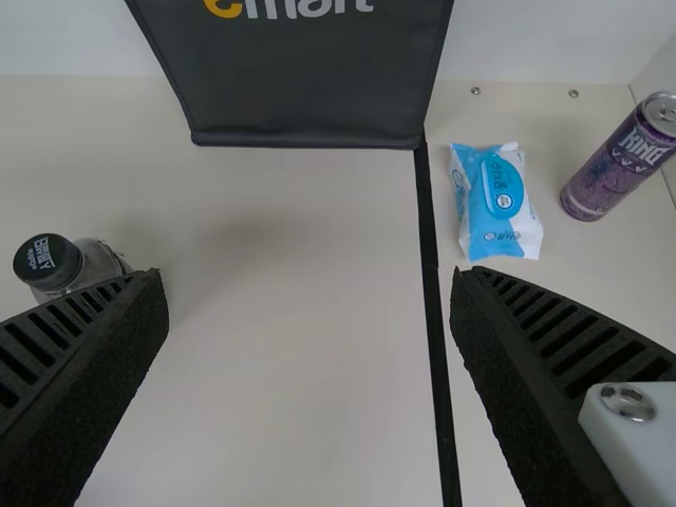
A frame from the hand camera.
The estimated depth of the spot at pixel (x=570, y=399) from the camera is 7cm.
The spot at pixel (x=644, y=320) has a depth from the camera of 45cm.
Looking through the camera, the spot at pixel (x=586, y=304) is about 45cm away.
Between the spot at pixel (x=421, y=392) and the spot at pixel (x=105, y=340), the object deeper in the scene is the spot at pixel (x=421, y=392).
In this image, the depth of the spot at pixel (x=60, y=56) is roughly 56cm.
The spot at pixel (x=461, y=415) sits 40cm from the camera.
